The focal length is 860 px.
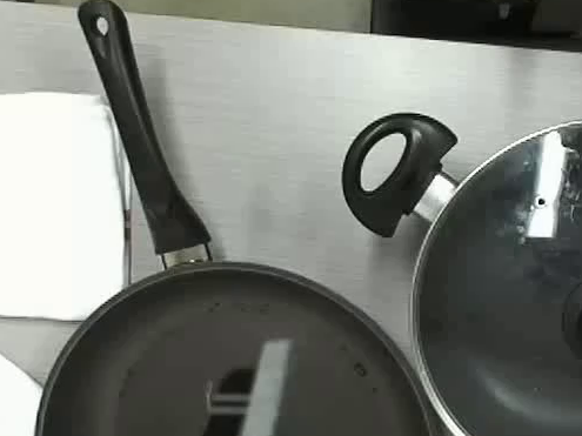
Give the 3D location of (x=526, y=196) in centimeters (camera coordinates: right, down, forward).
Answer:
(15.5, -1.4, 55.7)

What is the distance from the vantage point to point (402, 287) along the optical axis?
652mm

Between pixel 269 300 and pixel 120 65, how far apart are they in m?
0.206

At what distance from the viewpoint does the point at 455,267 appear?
0.567 meters

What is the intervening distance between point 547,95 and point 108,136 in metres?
0.337

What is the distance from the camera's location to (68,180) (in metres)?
0.715

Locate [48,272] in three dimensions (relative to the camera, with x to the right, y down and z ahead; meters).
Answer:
(-0.195, 0.045, 0.719)

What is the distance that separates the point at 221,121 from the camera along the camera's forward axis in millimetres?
684

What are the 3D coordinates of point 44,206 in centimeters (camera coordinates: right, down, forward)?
(-19.7, -0.8, 72.1)

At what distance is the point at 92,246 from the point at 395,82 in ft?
0.904

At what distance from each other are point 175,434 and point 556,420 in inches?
12.03

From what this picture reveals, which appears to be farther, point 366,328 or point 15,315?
point 15,315

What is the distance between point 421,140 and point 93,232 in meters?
0.302

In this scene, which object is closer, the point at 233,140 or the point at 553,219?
the point at 553,219

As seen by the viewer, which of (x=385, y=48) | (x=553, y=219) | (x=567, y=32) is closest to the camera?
(x=553, y=219)

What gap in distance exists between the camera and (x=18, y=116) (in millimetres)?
720

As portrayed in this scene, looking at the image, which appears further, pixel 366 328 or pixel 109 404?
pixel 109 404

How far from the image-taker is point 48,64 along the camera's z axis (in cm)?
71.4

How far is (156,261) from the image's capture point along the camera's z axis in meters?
0.700

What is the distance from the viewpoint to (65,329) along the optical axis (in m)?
0.725

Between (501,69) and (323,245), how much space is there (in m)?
0.186

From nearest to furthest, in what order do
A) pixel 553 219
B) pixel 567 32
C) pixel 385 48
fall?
pixel 553 219 → pixel 385 48 → pixel 567 32

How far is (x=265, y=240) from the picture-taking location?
2.219ft
